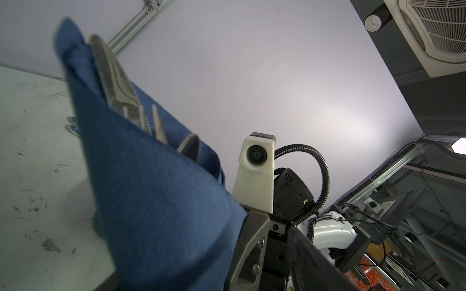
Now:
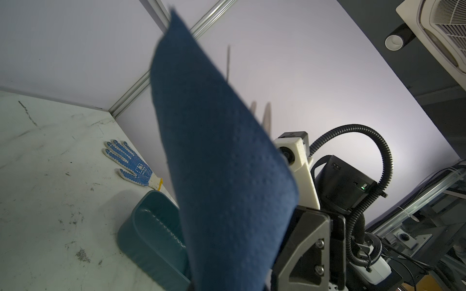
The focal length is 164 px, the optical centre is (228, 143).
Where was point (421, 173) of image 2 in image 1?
[391, 147]
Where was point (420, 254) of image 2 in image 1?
[385, 218]
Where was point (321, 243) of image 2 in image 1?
moved
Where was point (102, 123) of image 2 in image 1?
[64, 95]
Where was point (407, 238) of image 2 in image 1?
[375, 205]
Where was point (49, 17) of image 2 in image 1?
out of view
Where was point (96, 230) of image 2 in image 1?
[65, 216]
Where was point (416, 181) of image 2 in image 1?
[386, 154]
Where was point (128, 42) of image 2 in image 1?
out of view
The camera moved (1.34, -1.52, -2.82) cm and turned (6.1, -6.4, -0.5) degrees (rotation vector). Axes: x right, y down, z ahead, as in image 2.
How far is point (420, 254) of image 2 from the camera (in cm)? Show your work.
Same point in image 1: (385, 218)
Lens distortion: small, but non-square pixels can throw off triangulation
Depth ≈ 53.5 cm
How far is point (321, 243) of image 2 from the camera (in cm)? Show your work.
Same point in image 1: it moved, so can't triangulate
Depth ≈ 14.5 cm
